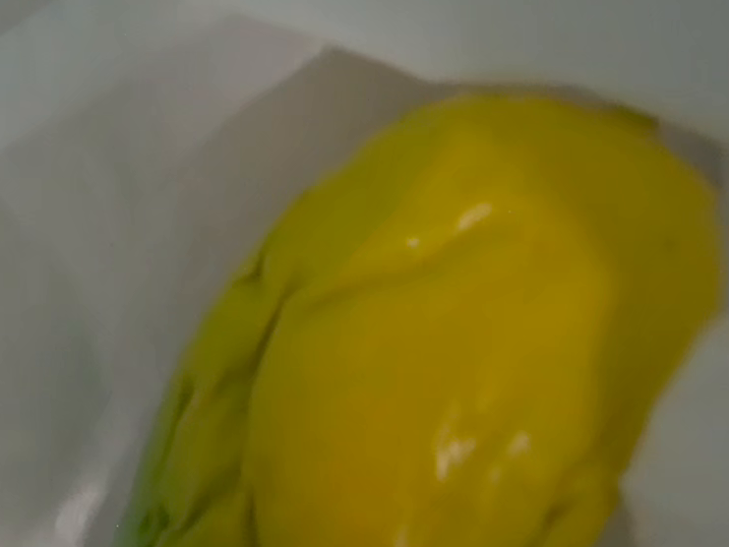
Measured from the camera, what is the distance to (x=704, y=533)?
11.0cm

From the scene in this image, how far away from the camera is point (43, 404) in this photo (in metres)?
0.112

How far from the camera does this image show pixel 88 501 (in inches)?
4.54

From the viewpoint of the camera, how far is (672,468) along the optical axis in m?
0.109

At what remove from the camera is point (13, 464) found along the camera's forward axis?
115 millimetres
